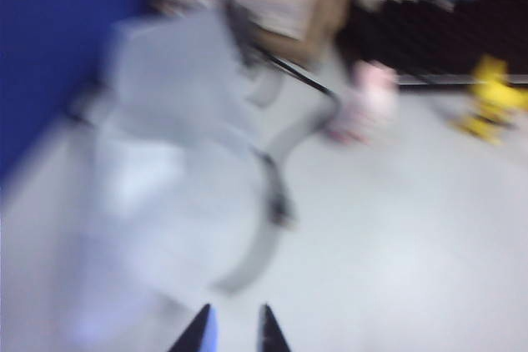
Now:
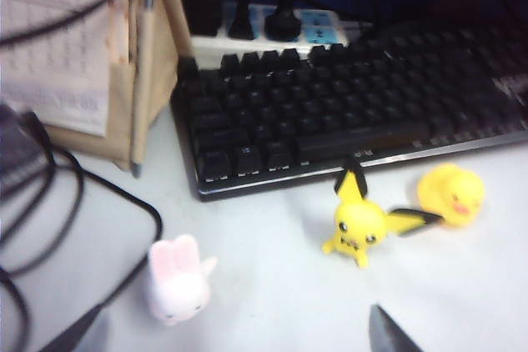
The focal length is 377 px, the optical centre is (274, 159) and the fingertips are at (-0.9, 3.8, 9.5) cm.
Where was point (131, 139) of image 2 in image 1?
[321, 44]
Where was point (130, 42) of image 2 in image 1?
out of view
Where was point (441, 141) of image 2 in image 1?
out of view
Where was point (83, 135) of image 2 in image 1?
[285, 39]
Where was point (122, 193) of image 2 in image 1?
[309, 82]
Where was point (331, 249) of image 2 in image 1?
[465, 129]
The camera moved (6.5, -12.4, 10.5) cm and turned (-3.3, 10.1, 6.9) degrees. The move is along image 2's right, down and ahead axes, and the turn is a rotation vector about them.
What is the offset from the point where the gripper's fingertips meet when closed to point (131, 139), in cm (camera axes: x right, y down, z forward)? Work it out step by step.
In image 1: (321, 44)
Lens distortion: small
Without the rotation = (321, 44) rotated by (3.3, -10.1, -6.9) degrees = (239, 19)
Disparity in y = 19 - 139 = -120 px
Pixels from centre = 19 - 159 = -140 px
Depth = (focal length · move down - pixels from centre · move ahead) / disparity = (377 · (-12.4) - (-140) · 10.5) / (-120) = (-4674.8 - (-1470)) / (-120) = -3204.8 / (-120) = 26.7 cm
Right of the camera = (x - centre x) · depth / focal length = (131 - 274) · 26.7 / 377 = -10.1 cm
Down from the camera = (y - centre y) · depth / focal length = (139 - 159) · 26.7 / 377 = -1.4 cm
From the fingertips = (right, down, depth) - fingertips = (-10.1, -1.4, 26.7) - (-0.9, 3.8, 9.5) = (-9.2, -5.2, 17.2) cm
Between the fingers? no
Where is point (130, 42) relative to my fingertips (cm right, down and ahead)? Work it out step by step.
In image 1: out of view, so can't triangulate
Depth by eye ≈ 24.2 cm
Right of the camera = (x - centre x) · depth / focal length = (130 - 274) · 24.2 / 377 = -9.2 cm
Down from the camera = (y - centre y) · depth / focal length = (42 - 159) · 24.2 / 377 = -7.5 cm
From the fingertips = (right, down, depth) - fingertips = (-9.2, -7.5, 24.2) - (-0.9, 3.8, 9.5) = (-8.3, -11.3, 14.7) cm
Between the fingers? no
